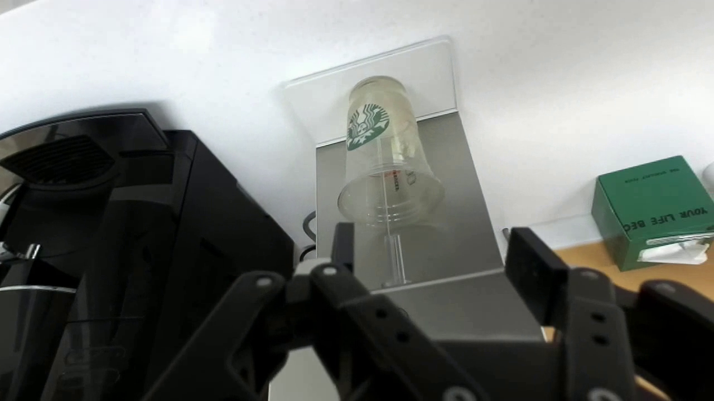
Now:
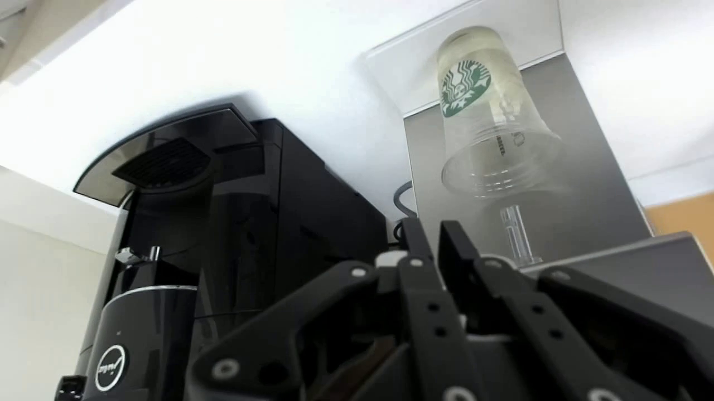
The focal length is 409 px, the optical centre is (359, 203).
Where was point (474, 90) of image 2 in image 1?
[374, 130]
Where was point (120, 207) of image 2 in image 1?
[2, 200]
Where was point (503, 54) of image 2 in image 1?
[404, 104]
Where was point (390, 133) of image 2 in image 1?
[304, 161]
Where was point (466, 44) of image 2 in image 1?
[374, 90]
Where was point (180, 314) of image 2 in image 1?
[52, 316]
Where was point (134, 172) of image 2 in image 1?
[24, 165]
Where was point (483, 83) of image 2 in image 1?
[382, 125]
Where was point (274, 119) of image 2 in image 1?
[189, 131]
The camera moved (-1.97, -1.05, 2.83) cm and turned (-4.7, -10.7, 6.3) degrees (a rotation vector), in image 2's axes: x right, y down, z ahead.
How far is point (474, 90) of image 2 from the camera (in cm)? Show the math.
Match in image 1: (374, 130)
Lens distortion: small
With the camera's turn undone = (374, 130) rotated by (4.7, 10.7, -6.3) degrees = (442, 87)
Shift in x = 442 - 474 = -32 px
Pixels from centre = 442 - 359 = 83 px
Depth = (focal length * move right - pixels from centre * move ahead) / shift = (409 * (-1.97) - 83 * 2.83) / (-32) = (-805.73 - 234.89) / (-32) = -1040.62 / (-32) = 32.5 cm
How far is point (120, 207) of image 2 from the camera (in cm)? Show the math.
Match in image 1: (2, 200)
Lens distortion: small
With the camera's turn undone = (2, 200) rotated by (4.7, 10.7, -6.3) degrees = (119, 199)
Shift in y = 199 - 207 = -8 px, too small to triangulate
Depth by eye ≈ 56.1 cm
